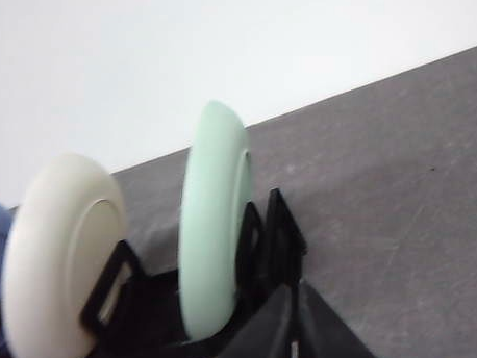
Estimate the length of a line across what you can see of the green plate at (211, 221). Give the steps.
Physical span ≈ 17.7 cm
Edge pixels: (199, 339), (227, 106)
Apparent span = √((227 − 199)² + (339 − 106)²) = 235 px
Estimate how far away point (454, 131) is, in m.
0.548
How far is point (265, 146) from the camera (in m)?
0.704
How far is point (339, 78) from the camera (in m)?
0.752
